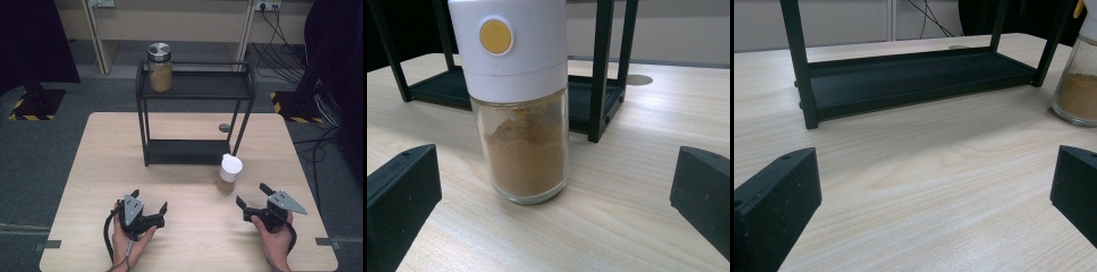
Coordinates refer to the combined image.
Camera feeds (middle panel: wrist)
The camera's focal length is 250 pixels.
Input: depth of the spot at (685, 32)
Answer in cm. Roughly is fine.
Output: Somewhere near 113 cm.
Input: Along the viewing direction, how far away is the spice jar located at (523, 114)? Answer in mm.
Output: Its depth is about 110 mm.
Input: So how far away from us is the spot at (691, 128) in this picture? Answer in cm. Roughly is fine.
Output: It's about 21 cm away.
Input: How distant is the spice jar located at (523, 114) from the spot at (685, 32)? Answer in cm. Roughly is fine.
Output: My estimate is 127 cm.
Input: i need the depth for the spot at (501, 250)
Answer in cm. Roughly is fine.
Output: About 12 cm.
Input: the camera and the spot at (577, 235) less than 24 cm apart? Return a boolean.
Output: true
